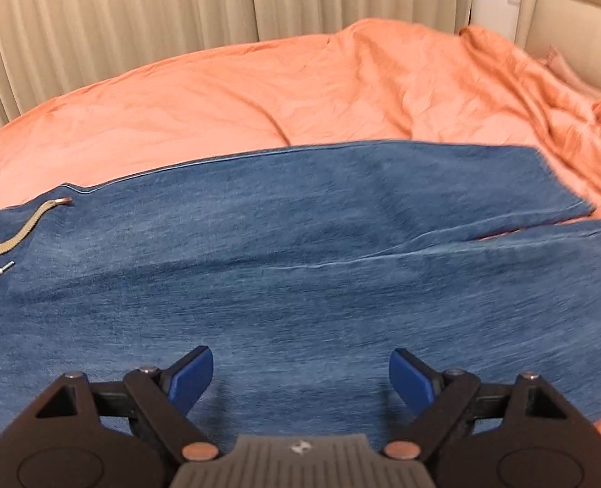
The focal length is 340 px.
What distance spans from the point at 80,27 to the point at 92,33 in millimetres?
75

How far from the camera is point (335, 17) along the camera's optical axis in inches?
54.82

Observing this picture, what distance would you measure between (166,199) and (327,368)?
26.1 cm

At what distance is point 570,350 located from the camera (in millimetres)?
180

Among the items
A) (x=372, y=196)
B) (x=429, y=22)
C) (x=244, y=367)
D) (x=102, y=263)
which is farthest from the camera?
(x=429, y=22)

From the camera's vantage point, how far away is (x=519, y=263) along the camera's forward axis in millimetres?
249

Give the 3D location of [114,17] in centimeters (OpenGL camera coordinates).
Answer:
(-80.5, 100.2, -107.1)

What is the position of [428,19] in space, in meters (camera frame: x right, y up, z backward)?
(0.682, 1.250, -1.480)

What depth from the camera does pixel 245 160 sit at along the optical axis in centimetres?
40.1

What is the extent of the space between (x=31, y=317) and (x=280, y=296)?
226 millimetres

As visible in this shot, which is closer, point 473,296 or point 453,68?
point 473,296

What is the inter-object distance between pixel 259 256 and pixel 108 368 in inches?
5.86

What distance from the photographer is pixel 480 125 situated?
1.525ft

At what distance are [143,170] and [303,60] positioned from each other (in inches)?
19.20

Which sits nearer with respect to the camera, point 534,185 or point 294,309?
point 294,309

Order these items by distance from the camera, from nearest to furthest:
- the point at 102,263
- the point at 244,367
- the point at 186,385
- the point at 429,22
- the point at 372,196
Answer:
the point at 186,385, the point at 244,367, the point at 102,263, the point at 372,196, the point at 429,22

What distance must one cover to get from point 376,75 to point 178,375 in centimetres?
63.2

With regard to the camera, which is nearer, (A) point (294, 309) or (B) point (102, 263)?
(A) point (294, 309)

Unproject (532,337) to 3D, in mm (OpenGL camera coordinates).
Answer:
(166, -64, -197)

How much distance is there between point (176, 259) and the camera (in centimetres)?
28.4

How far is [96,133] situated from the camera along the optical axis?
1.606 feet

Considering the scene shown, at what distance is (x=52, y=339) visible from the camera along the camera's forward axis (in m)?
0.21

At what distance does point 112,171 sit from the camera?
0.41m
